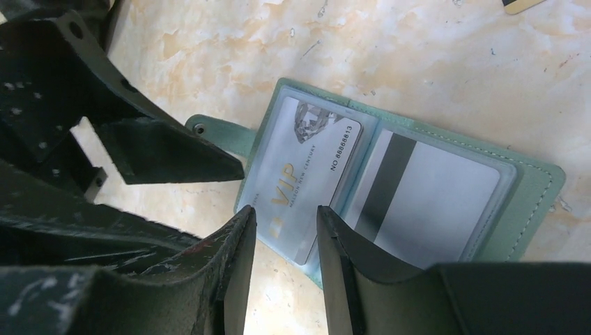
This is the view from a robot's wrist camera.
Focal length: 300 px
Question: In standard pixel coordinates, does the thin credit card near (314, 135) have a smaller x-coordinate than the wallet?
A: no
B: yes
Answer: B

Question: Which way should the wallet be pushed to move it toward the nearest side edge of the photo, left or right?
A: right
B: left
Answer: A

